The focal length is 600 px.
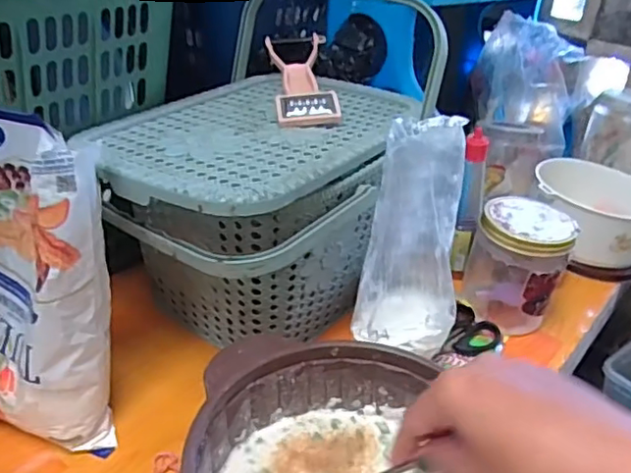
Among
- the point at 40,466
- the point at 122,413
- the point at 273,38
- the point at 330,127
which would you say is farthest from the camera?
the point at 273,38

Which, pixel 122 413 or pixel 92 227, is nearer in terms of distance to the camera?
pixel 92 227

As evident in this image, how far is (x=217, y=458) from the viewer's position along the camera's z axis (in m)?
0.41

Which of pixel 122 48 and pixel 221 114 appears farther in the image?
pixel 221 114

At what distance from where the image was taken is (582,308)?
66.3 centimetres

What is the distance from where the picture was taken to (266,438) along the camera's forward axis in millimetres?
453

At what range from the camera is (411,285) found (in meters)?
0.50

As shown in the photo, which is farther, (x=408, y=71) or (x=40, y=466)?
(x=408, y=71)

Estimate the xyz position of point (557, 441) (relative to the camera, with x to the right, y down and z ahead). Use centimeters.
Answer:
(11.5, 9.7, 28.5)

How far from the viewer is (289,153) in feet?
1.62

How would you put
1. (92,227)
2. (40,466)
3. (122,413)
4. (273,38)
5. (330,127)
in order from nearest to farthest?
1. (92,227)
2. (40,466)
3. (122,413)
4. (330,127)
5. (273,38)

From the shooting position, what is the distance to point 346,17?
2.337 feet

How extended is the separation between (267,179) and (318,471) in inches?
8.52

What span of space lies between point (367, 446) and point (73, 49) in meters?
0.39

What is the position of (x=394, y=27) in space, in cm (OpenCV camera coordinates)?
(9.0, -23.6, 68.0)

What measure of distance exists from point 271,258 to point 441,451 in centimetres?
17.7

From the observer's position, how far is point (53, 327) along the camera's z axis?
1.355 feet

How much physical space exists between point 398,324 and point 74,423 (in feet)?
0.87

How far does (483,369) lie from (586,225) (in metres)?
0.43

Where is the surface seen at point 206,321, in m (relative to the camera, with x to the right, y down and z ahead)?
(-0.101, 0.079, 0.563)

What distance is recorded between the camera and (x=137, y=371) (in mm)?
547

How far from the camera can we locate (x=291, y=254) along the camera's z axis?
456 mm

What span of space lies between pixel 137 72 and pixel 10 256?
0.21 m
